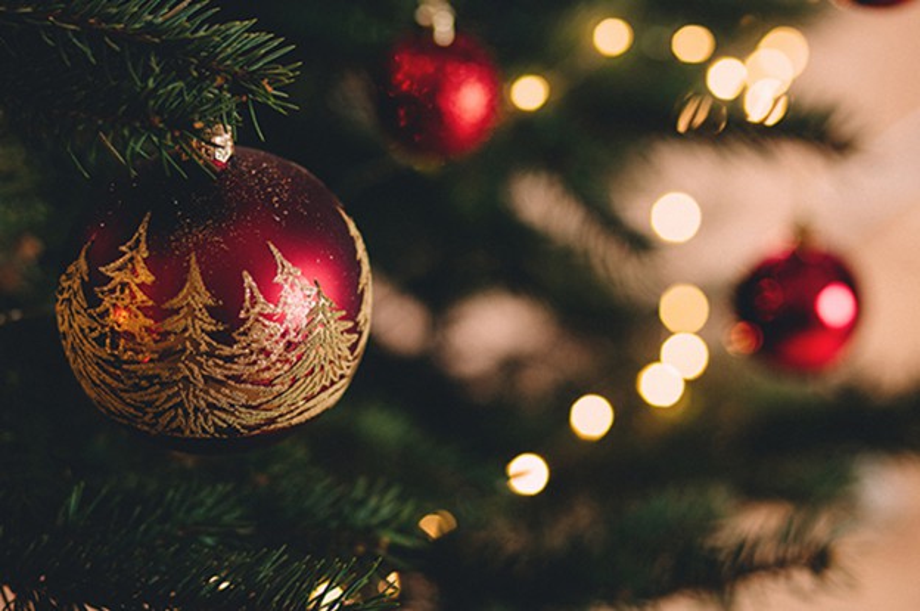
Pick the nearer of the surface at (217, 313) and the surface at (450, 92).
The surface at (217, 313)
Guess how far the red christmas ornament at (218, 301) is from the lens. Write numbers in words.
Twelve inches
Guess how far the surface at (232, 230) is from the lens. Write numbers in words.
Thirteen inches
